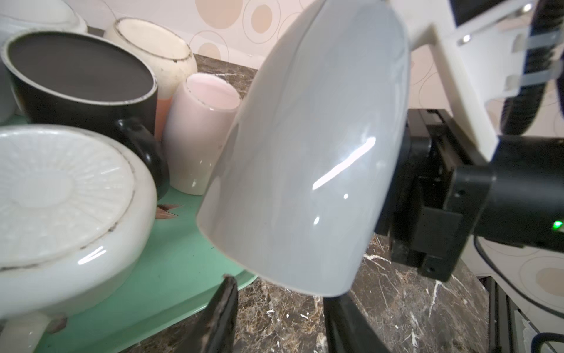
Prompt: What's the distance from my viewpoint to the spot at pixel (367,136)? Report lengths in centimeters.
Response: Roughly 6.5 cm.

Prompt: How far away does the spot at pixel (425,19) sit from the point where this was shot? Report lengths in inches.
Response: Roughly 3.4 in.

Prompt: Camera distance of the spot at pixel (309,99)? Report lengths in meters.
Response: Roughly 0.064 m.

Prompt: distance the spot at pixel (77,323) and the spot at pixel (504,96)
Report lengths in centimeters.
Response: Roughly 27.6 cm.

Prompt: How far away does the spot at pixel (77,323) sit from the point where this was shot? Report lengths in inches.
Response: Roughly 5.2 in.

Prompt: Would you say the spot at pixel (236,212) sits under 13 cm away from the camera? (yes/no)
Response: Yes.

